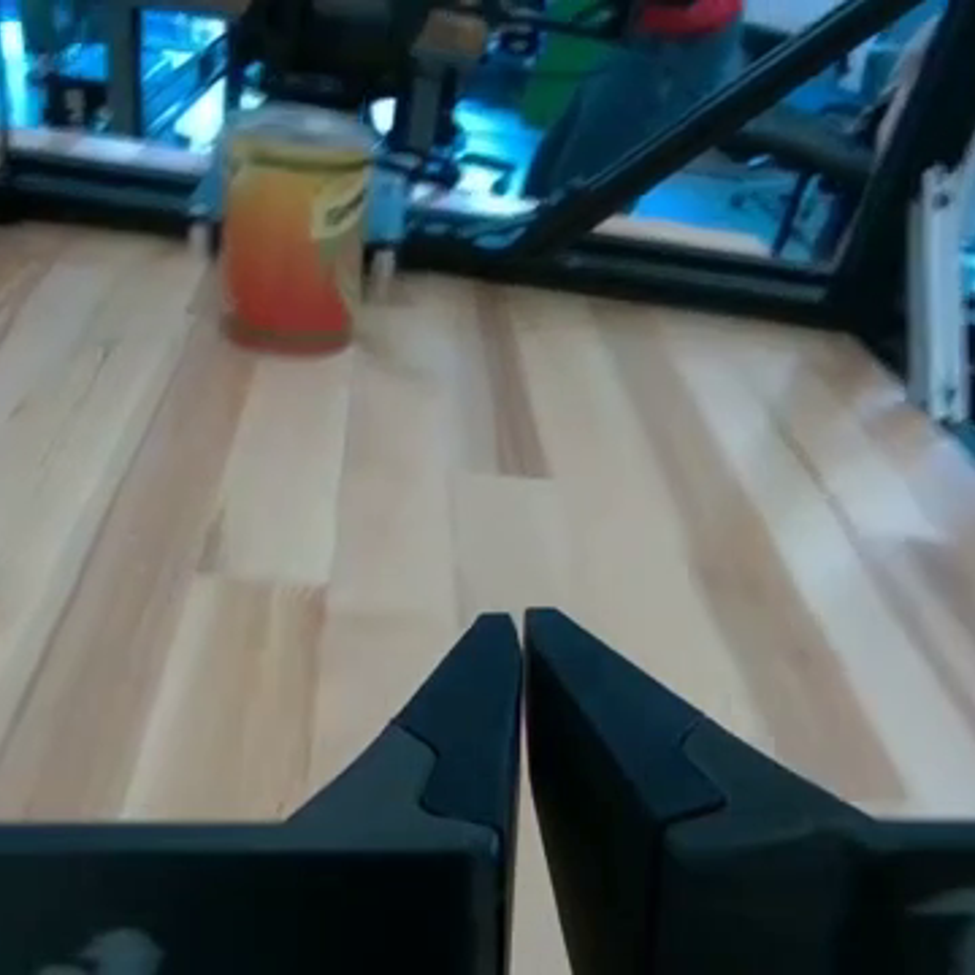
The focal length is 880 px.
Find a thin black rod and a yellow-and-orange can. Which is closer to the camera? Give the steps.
Thin black rod: pixel (570, 215), depth ~ 52.6 cm
Yellow-and-orange can: pixel (299, 150), depth ~ 37.0 cm
Comparison: 37.0 < 52.6
Closer to the camera: yellow-and-orange can
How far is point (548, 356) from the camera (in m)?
0.470
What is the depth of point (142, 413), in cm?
36.2
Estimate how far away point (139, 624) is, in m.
0.267
